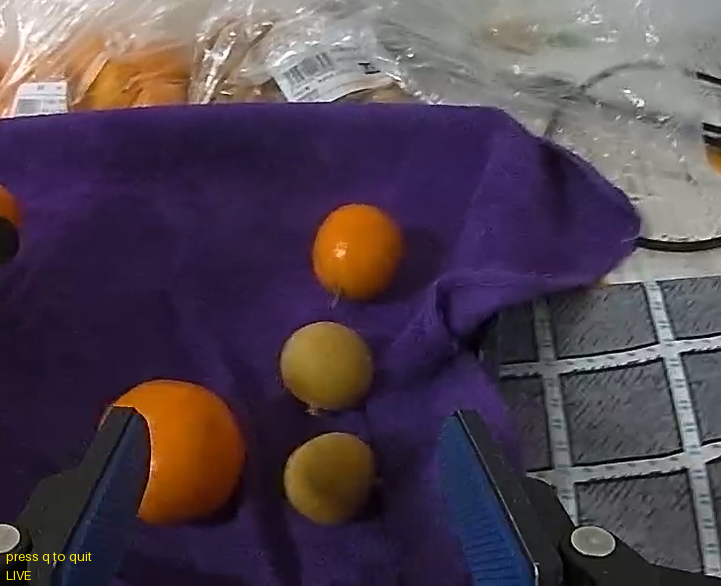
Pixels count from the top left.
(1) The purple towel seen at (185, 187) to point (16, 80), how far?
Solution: about 0.170 m
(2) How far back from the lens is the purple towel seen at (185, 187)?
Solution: about 0.269 m
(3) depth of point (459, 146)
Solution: about 0.228 m
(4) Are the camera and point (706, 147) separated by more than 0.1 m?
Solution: yes
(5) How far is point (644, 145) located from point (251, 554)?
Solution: about 0.235 m
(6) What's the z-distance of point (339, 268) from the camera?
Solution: about 0.203 m
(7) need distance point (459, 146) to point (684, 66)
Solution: about 0.160 m
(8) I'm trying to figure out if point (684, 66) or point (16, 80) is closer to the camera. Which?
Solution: point (684, 66)
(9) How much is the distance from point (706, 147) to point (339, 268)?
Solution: about 0.191 m
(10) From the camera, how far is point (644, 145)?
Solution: about 0.255 m
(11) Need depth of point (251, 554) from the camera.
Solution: about 0.156 m
